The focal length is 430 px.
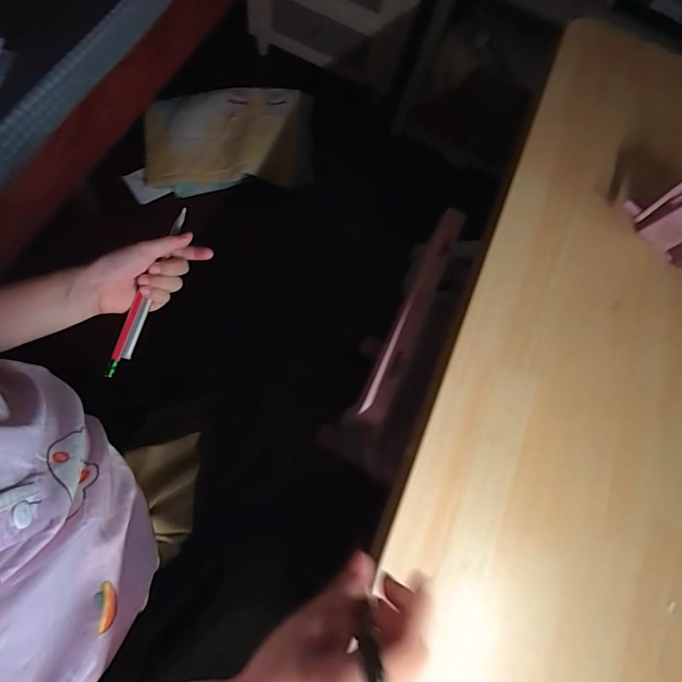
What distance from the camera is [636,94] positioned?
528 millimetres

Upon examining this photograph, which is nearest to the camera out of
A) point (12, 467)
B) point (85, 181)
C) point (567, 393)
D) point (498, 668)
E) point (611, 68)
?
point (12, 467)

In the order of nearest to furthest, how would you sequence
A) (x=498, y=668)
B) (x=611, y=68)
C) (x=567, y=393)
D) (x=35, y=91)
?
(x=498, y=668), (x=567, y=393), (x=611, y=68), (x=35, y=91)

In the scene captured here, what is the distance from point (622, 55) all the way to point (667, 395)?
427mm

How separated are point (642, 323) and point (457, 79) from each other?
3.265 ft

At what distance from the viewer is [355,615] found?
244mm

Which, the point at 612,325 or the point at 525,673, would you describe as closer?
the point at 525,673

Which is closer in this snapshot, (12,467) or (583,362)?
(12,467)

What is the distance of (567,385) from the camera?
0.431 m

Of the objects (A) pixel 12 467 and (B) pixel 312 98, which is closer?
(A) pixel 12 467

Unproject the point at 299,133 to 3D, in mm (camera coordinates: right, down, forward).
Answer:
(-141, -696, 1351)

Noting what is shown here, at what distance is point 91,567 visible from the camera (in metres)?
0.290

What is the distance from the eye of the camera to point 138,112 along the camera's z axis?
3.433 feet

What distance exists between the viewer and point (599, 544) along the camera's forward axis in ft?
1.323

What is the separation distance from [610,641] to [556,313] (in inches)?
10.77

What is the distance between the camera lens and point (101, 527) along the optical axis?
0.306m

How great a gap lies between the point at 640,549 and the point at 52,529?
452mm

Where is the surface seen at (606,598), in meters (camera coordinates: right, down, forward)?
(0.216, 0.207, 0.394)

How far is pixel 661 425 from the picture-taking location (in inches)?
17.20

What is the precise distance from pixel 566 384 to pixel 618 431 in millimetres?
60

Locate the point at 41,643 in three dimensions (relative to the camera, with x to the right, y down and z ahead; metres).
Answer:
(-0.145, 0.144, 0.219)

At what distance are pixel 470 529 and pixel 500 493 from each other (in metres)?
0.040

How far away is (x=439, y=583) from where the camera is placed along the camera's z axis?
0.373 metres
